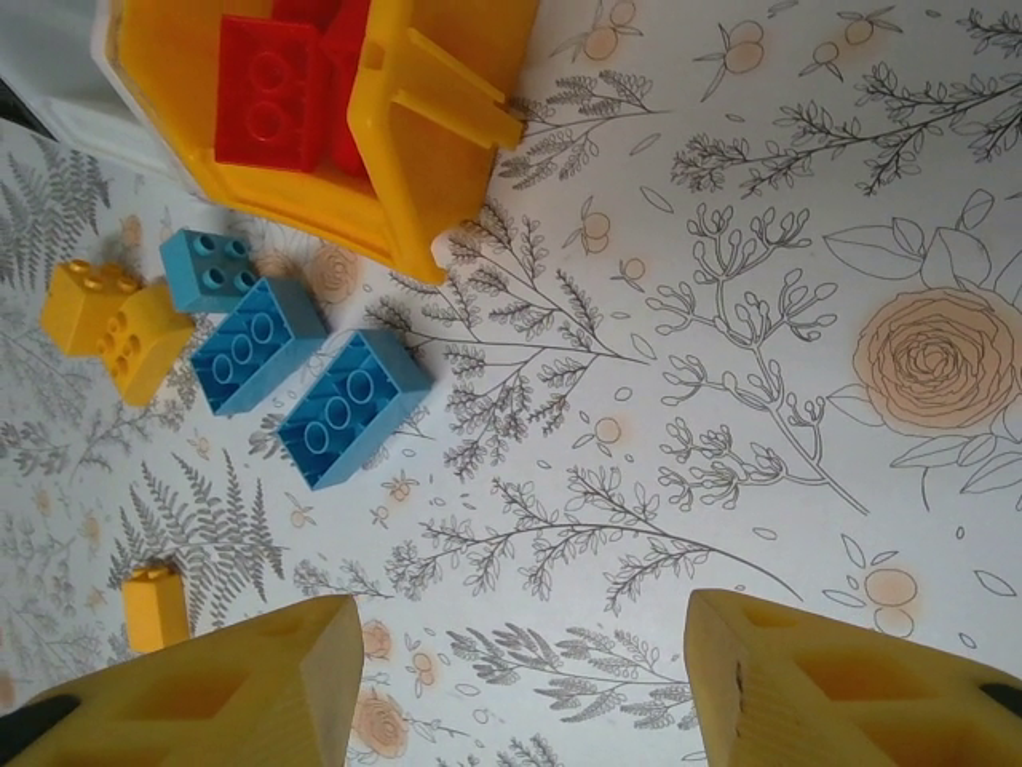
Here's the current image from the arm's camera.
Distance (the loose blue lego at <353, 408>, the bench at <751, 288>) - 0.150 m
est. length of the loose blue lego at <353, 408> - 0.068 m
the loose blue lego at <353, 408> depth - 0.243 m
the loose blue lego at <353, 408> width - 0.036 m
